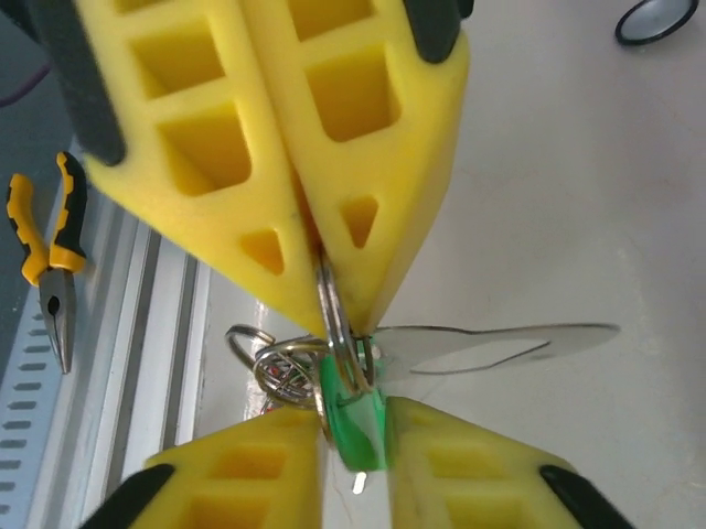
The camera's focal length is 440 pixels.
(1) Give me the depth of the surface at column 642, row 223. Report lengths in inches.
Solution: 9.8 in.
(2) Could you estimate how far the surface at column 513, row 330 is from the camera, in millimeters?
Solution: 234 mm.
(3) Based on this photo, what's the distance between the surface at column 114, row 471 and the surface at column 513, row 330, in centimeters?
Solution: 23.1 cm.
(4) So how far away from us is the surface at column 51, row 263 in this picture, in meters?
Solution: 0.269 m.
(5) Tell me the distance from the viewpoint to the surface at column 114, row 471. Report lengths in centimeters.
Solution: 23.5 cm.
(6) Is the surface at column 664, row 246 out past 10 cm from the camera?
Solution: Yes.
